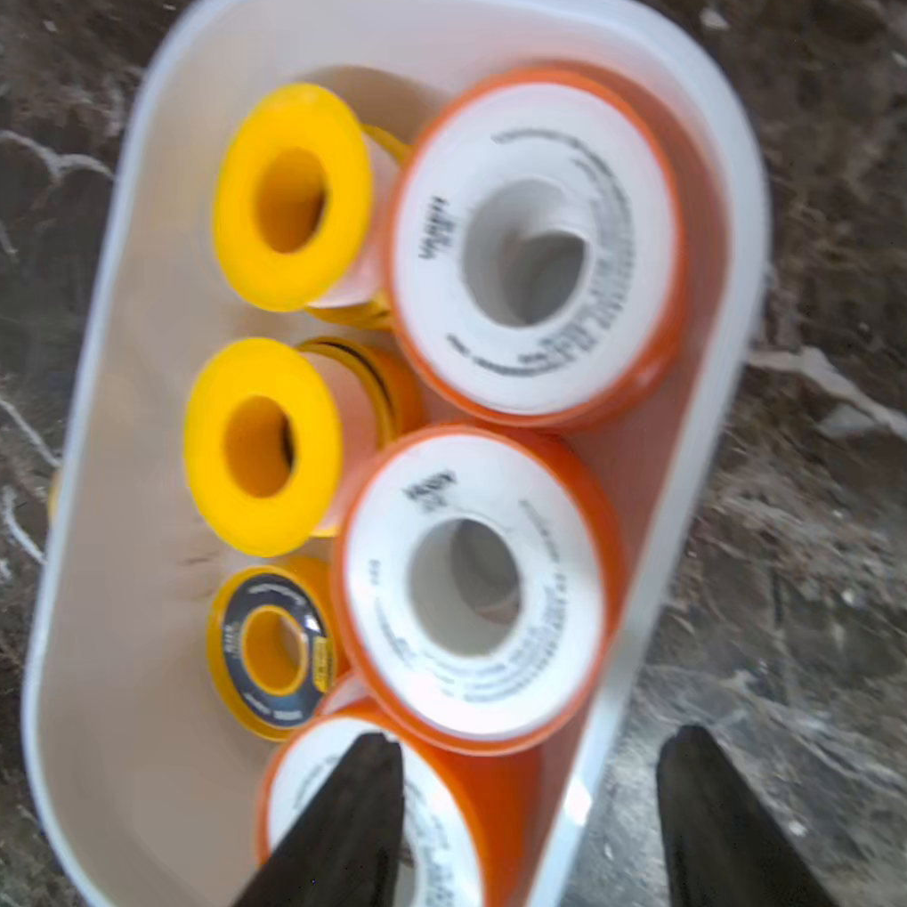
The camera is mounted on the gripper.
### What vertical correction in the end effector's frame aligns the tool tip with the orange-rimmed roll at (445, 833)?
6.1cm down.

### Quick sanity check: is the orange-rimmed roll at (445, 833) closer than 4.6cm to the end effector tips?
No.

